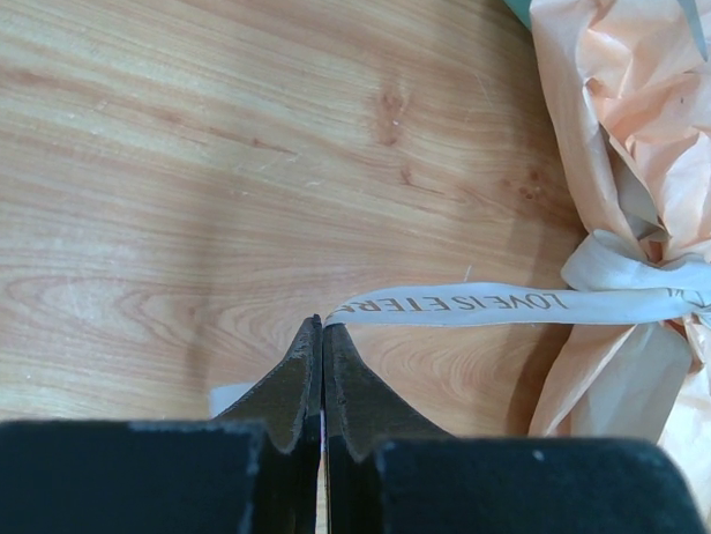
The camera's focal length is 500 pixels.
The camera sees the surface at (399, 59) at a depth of 24.5 centimetres.
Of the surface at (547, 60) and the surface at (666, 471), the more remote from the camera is the surface at (547, 60).
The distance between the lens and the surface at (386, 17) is 24.1 centimetres.
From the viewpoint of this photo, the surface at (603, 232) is 23.4 centimetres away.
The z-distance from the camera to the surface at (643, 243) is 23.5 centimetres.
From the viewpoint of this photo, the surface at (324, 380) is 10.0 centimetres away.
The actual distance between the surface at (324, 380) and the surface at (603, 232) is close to 18.4 centimetres.
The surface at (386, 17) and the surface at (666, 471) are 24.6 centimetres apart.
